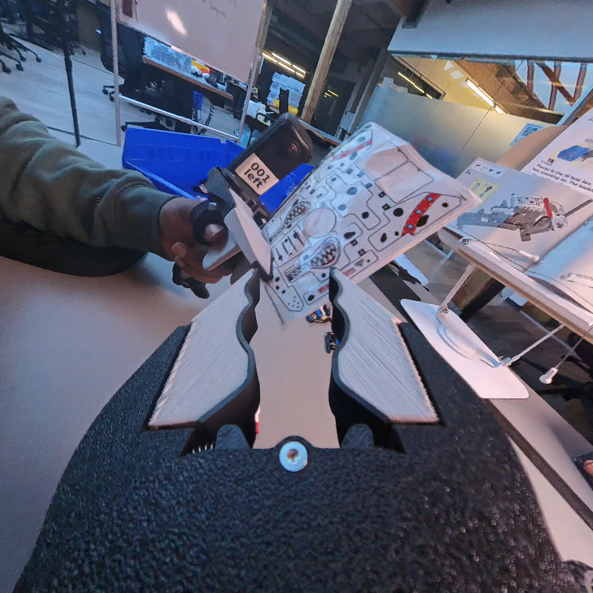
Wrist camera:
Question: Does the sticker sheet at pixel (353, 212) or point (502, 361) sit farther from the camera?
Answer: Point (502, 361) is more distant.

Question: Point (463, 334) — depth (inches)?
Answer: It's about 19.6 inches away.

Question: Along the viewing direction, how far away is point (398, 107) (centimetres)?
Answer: Its depth is about 479.7 centimetres.

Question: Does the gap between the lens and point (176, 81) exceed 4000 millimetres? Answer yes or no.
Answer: no

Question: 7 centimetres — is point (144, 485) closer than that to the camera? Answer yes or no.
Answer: yes

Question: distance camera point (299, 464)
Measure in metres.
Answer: It's 0.052 metres away.

